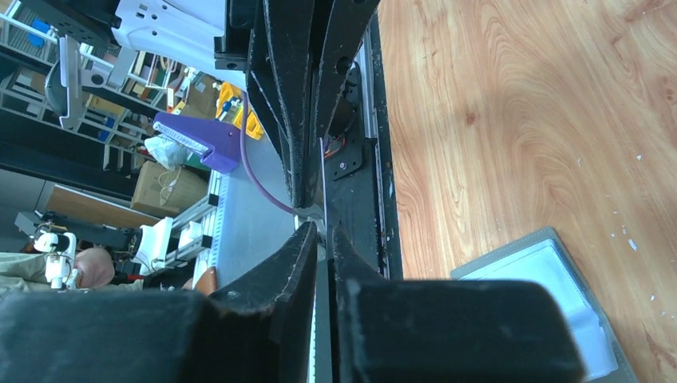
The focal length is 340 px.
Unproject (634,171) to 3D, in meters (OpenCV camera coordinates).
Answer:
(0.236, -0.014, 0.267)

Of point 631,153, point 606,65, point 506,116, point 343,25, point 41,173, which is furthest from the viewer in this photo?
point 41,173

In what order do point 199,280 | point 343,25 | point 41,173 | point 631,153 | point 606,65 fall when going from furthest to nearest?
1. point 41,173
2. point 199,280
3. point 606,65
4. point 631,153
5. point 343,25

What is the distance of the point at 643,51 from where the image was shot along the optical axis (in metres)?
0.29

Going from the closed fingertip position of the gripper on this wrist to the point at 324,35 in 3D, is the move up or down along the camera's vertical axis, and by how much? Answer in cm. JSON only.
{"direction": "up", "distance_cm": 8.6}

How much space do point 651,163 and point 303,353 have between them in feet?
1.02

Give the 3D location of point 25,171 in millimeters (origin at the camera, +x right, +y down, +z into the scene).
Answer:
(-3262, -187, 3579)

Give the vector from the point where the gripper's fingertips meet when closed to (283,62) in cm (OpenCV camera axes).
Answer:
(-1.7, -7.4, 0.3)

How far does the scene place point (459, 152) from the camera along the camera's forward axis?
39.3 centimetres

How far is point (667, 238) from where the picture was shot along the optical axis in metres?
0.24

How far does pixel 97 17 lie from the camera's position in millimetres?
374

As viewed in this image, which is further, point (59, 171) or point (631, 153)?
point (59, 171)

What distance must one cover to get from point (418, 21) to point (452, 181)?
0.28 meters

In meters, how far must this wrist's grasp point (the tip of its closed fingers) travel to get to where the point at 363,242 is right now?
0.32

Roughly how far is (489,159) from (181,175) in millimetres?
3213

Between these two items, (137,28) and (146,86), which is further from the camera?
(146,86)

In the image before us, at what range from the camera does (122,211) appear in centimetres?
344.5

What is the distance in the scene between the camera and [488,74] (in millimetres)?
396

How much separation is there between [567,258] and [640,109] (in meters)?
0.14

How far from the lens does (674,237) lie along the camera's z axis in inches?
9.44

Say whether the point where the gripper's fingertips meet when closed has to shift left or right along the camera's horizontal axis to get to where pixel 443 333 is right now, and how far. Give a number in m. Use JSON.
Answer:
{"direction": "right", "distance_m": 0.016}

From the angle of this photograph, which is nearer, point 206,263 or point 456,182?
point 456,182

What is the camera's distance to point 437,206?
39.2 cm

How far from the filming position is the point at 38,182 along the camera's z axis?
133.86 inches

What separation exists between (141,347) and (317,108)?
0.489 feet

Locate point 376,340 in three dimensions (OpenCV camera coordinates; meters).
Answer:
(0.004, 0.014, 0.031)

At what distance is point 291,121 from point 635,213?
272 millimetres
